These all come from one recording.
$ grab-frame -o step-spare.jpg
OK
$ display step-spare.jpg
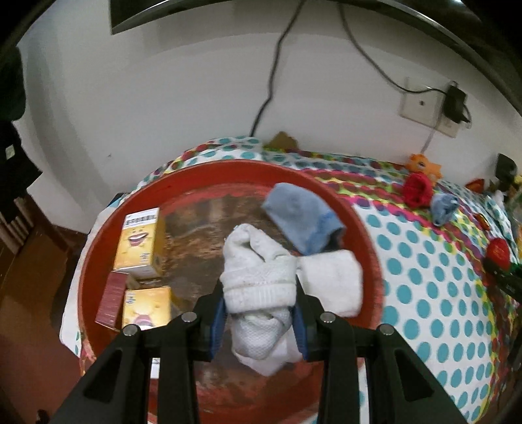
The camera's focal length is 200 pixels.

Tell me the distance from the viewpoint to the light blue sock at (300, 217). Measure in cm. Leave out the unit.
20.9

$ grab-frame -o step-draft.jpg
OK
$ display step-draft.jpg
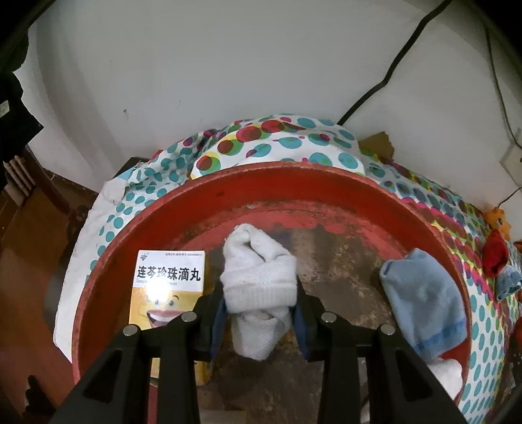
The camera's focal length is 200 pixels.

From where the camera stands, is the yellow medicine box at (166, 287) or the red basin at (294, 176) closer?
yellow medicine box

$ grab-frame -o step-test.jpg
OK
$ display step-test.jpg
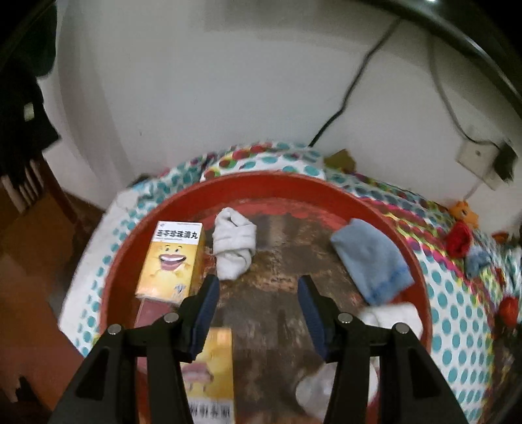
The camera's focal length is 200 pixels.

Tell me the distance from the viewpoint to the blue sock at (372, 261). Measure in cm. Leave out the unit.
17.6

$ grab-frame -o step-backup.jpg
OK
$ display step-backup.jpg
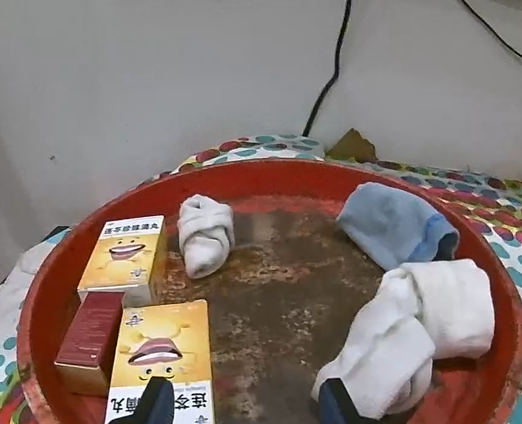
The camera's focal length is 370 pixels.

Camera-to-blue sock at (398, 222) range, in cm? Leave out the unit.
25.7

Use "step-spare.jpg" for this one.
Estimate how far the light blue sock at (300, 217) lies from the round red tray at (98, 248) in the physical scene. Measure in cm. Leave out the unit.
24.4

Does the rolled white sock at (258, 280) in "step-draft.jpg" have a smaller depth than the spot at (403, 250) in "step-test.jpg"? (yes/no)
yes

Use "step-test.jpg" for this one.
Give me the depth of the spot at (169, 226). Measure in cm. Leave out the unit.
19.2

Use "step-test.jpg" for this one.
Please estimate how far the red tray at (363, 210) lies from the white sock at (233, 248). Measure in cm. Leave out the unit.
16.4

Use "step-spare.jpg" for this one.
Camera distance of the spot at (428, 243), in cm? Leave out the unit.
21.2

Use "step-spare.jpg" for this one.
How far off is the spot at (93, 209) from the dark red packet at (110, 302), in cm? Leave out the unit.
82.0

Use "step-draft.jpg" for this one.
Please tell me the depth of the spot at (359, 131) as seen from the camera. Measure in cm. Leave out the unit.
23.2

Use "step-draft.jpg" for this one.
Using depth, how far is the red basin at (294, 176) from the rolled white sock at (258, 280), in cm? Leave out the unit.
10.3

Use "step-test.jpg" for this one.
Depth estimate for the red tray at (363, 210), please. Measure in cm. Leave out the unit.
22.3

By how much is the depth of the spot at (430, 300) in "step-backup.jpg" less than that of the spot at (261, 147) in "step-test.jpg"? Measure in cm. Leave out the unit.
13.2

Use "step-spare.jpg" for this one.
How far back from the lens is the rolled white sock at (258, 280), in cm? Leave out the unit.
9.5

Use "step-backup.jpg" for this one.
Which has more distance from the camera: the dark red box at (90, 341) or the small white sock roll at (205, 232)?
small white sock roll

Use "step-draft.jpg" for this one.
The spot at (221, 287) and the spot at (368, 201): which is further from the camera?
spot at (368, 201)

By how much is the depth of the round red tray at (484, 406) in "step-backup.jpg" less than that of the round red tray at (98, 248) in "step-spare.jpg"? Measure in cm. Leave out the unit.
4.8

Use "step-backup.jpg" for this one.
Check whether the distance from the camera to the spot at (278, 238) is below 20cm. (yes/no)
no

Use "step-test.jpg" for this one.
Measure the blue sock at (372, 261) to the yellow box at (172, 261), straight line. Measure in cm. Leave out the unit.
19.3

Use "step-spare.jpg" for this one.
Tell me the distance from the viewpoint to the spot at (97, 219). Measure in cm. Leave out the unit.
46.7

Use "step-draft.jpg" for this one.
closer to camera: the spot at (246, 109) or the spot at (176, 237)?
spot at (176, 237)

